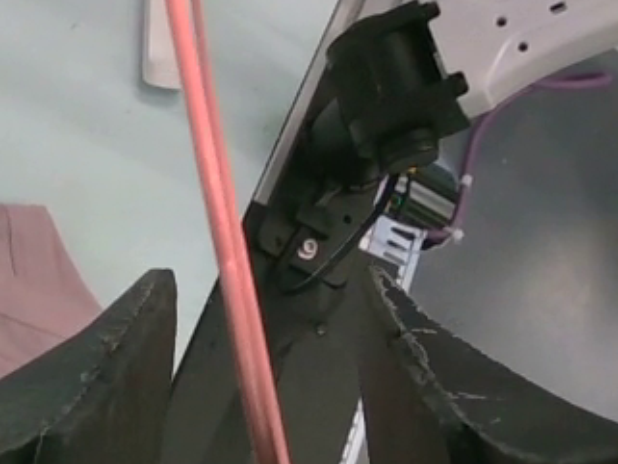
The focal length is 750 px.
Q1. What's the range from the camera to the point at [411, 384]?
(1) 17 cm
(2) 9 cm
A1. 2

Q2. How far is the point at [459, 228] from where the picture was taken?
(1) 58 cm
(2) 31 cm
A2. 1

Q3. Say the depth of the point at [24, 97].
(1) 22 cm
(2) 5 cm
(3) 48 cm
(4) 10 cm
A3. 3

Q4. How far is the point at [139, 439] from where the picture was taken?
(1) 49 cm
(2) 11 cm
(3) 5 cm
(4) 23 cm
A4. 2

